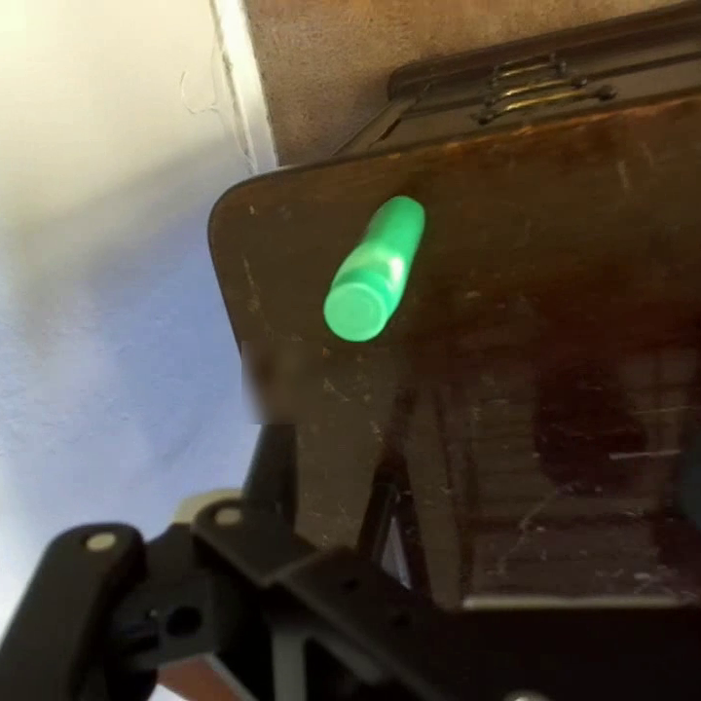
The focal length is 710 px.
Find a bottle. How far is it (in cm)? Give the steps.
Pixel: (377, 264)
Edge pixels: (349, 254), (406, 283)
Span in pixels = √((406 - 349)² + (283 - 254)²) = 64 px
True span ≈ 2.3 cm
Distance = focal length · true span / span in pixels = 710 · 2.3 / 64 = 25.5 cm
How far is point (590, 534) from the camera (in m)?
0.386
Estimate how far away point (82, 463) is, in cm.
61.9
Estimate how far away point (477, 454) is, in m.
0.377
